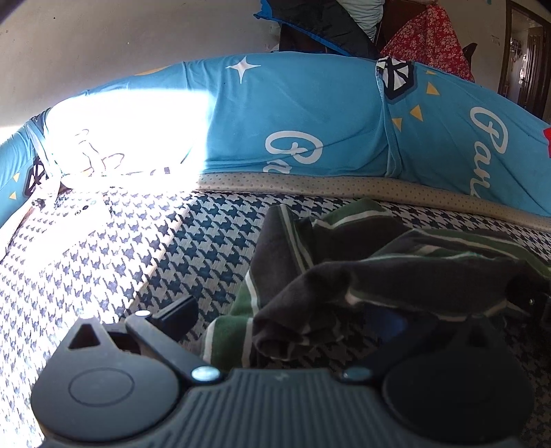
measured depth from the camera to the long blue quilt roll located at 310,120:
0.311m
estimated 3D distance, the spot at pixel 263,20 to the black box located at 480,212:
not visible
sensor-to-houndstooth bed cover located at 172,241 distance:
0.277m
